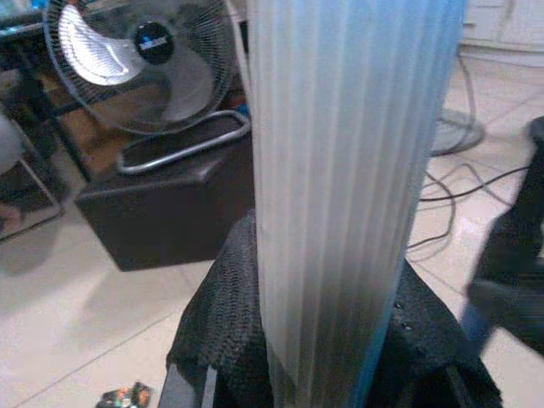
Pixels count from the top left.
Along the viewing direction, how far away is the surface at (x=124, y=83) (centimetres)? 85.2 centimetres.
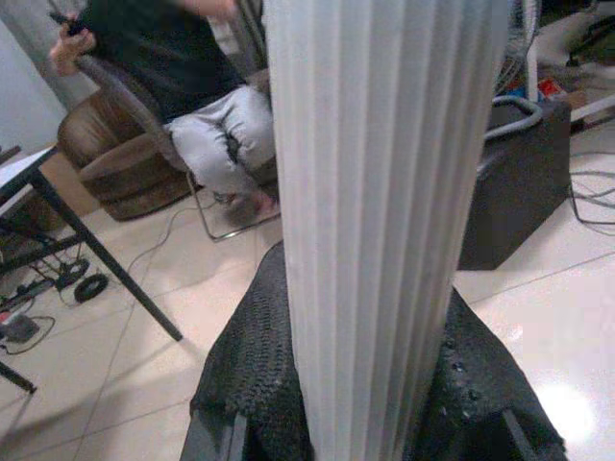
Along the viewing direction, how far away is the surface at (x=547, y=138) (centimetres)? 94.5 centimetres.
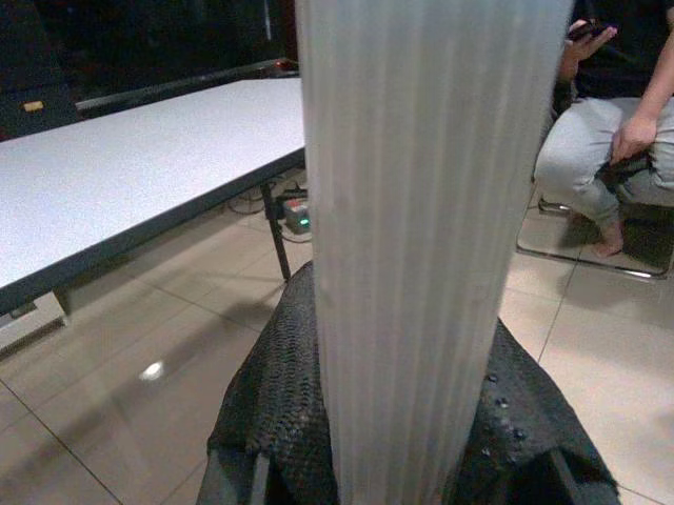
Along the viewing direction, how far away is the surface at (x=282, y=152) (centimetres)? 55.7 centimetres.
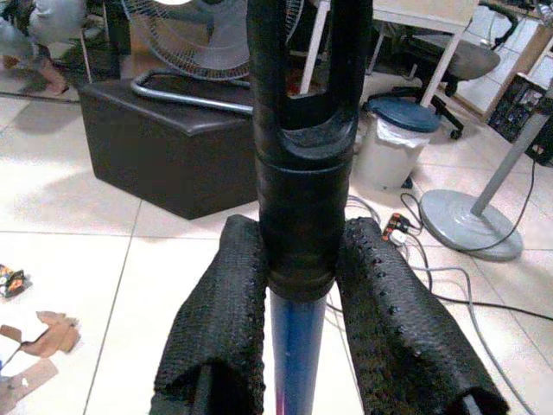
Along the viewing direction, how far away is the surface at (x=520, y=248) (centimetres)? 117.4 centimetres.
